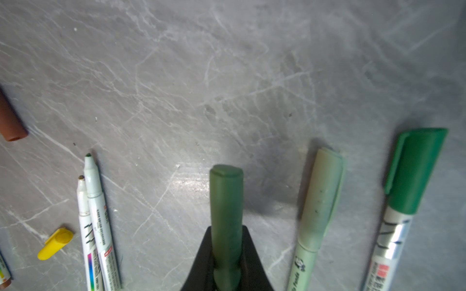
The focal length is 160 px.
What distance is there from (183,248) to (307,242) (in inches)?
3.59

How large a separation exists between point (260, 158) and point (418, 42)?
0.089 m

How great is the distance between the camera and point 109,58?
102 millimetres

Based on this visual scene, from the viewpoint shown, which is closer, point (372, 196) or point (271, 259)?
point (372, 196)

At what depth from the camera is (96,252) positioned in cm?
14.2

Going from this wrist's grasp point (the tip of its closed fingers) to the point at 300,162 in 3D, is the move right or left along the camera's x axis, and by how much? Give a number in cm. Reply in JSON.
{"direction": "right", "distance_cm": 4.4}

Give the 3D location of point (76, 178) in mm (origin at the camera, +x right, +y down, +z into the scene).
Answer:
(-122, 29, 132)

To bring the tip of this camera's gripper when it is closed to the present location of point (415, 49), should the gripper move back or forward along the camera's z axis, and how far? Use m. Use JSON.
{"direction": "back", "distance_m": 0.019}

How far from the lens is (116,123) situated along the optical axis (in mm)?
112

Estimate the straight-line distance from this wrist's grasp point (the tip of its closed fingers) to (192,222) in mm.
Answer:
38

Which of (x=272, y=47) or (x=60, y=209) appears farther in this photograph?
(x=60, y=209)

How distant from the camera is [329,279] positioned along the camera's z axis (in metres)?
0.113

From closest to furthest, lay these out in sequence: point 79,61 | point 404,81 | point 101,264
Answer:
point 404,81 < point 79,61 < point 101,264

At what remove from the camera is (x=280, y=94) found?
0.090 metres

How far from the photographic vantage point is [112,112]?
0.111 meters

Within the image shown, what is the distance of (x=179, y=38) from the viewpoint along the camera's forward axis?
9.2cm

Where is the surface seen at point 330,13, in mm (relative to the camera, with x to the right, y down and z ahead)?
(49, -57, 77)

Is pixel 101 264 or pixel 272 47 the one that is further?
pixel 101 264

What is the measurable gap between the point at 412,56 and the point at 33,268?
351 mm

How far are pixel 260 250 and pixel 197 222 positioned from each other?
0.161 feet

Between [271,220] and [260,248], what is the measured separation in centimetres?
2.3

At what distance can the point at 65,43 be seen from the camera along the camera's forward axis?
105 mm

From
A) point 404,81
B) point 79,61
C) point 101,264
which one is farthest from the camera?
point 101,264

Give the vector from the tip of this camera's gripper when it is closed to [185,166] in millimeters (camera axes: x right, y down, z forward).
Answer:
(-28, -35, 17)

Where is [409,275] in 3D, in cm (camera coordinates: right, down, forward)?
(11.4, 7.9, 10.2)

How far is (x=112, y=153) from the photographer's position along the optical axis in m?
0.119

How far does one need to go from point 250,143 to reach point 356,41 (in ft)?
0.231
